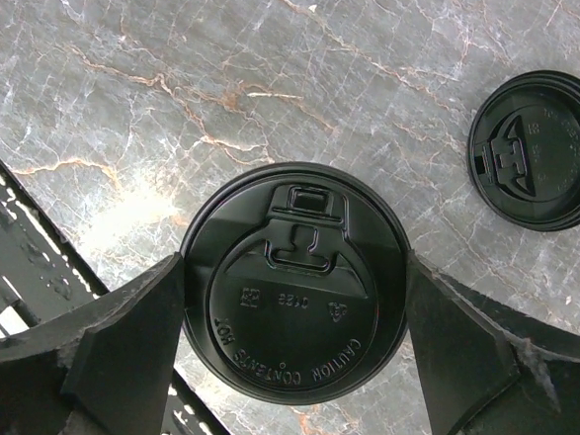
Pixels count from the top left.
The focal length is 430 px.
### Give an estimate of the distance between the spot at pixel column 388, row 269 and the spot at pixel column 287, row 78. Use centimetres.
Roughly 16.1 centimetres.

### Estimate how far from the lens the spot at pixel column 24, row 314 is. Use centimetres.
Roughly 27.6 centimetres.

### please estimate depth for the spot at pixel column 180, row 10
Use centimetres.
Roughly 26.7 centimetres.

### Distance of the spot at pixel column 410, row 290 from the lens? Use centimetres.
Roughly 13.7 centimetres.

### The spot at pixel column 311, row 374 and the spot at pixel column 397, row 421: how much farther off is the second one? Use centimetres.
Roughly 11.7 centimetres.

